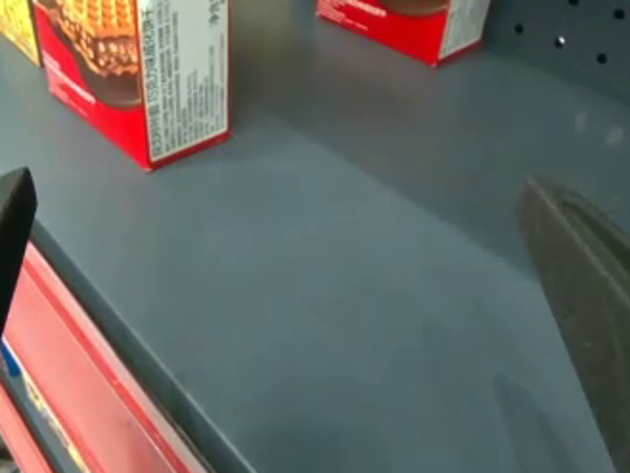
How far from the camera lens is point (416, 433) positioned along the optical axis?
0.624ft

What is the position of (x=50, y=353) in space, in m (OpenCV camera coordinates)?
(-0.095, 0.042, 0.219)

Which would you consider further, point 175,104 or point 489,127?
point 489,127

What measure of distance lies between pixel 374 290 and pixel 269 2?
260 mm

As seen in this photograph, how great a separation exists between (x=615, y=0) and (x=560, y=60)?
1.57 inches

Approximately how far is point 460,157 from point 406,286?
0.291 feet

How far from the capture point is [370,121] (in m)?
0.313

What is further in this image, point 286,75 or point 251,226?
point 286,75

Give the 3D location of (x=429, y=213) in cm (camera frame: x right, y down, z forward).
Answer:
(4.6, -1.0, 26.5)

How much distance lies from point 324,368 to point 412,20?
23.0 centimetres

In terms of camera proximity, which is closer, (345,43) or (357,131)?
(357,131)

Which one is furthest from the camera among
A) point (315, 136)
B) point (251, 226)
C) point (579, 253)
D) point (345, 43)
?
point (345, 43)

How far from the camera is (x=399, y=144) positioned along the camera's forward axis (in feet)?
0.984

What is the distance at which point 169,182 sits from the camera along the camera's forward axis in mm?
265

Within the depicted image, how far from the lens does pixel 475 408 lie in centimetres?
19.9

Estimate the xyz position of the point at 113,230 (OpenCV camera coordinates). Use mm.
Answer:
(-79, -2, 240)

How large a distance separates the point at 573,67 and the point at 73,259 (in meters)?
0.276

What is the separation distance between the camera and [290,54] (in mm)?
362

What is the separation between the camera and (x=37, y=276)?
8.77 inches

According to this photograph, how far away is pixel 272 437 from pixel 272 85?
0.205 metres

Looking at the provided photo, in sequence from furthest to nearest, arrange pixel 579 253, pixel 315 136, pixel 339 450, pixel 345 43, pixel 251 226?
pixel 345 43, pixel 315 136, pixel 251 226, pixel 339 450, pixel 579 253

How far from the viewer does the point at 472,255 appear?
0.249m

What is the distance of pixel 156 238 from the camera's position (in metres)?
0.239
